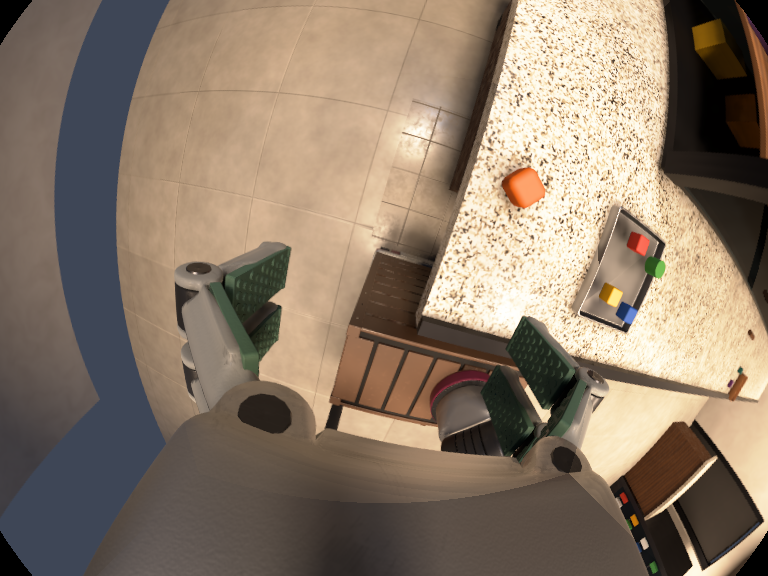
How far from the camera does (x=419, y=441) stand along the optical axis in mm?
1922

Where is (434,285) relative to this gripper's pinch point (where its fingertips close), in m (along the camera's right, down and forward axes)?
(0.084, -0.024, 0.355)

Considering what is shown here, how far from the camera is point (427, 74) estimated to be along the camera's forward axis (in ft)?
3.472

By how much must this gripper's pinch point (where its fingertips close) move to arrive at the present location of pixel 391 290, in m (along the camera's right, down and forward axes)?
(0.017, -0.012, 0.725)

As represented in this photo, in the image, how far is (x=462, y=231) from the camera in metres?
0.445

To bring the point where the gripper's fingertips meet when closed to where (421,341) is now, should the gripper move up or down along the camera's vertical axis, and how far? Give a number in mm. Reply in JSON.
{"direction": "down", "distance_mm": 103}

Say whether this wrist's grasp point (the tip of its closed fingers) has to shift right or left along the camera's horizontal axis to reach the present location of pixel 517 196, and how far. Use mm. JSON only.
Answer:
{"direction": "right", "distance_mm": 198}

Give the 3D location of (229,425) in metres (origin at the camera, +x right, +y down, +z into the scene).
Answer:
(-0.021, 0.018, 0.029)

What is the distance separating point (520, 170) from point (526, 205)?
0.057 metres

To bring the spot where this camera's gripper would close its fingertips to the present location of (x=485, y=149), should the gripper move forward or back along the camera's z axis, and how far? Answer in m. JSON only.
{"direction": "forward", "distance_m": 0.264}

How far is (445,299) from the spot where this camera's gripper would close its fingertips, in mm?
378

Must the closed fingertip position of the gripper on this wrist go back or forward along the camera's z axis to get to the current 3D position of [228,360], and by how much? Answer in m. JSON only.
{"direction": "back", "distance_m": 0.082}

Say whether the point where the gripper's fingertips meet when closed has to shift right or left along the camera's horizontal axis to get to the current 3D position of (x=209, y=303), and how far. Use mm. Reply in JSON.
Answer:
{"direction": "left", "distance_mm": 49}

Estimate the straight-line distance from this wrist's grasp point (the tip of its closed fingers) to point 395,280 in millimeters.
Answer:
824

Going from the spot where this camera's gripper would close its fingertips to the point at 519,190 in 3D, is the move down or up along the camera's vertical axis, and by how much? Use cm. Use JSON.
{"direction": "up", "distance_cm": 16.7}

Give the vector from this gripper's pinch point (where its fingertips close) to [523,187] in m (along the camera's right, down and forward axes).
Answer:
(0.204, -0.172, 0.230)

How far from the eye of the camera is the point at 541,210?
419mm

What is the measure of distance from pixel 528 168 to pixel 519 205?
0.062 metres

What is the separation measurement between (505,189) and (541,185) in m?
0.061

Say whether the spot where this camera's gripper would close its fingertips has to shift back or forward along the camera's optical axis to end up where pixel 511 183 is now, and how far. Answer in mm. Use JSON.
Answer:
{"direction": "forward", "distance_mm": 236}
